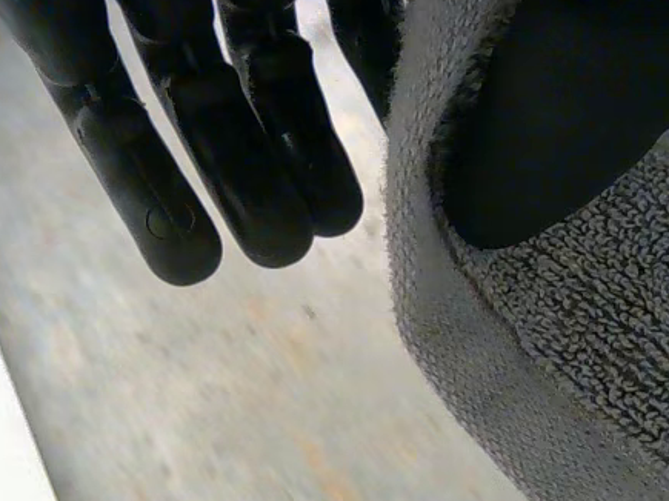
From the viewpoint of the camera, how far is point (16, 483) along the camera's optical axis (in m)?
0.54

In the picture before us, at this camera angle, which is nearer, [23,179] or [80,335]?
[80,335]

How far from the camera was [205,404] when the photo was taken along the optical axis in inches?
22.26

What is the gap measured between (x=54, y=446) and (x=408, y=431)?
36.1 cm

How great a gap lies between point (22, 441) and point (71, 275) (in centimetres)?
19.8

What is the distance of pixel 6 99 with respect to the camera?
0.93m

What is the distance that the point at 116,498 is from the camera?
54.7 cm

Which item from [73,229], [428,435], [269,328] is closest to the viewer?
[428,435]

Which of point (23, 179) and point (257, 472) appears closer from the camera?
point (257, 472)

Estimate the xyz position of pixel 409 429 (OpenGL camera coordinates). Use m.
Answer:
(0.062, -0.148, -0.490)

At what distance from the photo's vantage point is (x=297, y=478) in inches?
19.72

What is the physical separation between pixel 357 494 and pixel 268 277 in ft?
0.77

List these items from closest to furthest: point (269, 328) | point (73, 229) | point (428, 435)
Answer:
point (428, 435)
point (269, 328)
point (73, 229)

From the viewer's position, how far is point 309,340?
56.2 cm

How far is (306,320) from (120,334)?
0.21 meters

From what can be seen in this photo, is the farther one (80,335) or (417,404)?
(80,335)

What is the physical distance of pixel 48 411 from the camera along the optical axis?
2.040 ft

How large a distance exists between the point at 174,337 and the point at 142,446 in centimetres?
11.1

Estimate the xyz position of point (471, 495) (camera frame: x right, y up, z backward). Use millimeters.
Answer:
(104, -187, -450)

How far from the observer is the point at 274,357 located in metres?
0.57

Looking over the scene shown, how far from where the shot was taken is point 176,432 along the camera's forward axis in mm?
561

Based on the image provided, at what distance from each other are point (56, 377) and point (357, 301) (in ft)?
1.11

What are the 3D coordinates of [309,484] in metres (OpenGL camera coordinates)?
(-0.020, -0.196, -0.495)
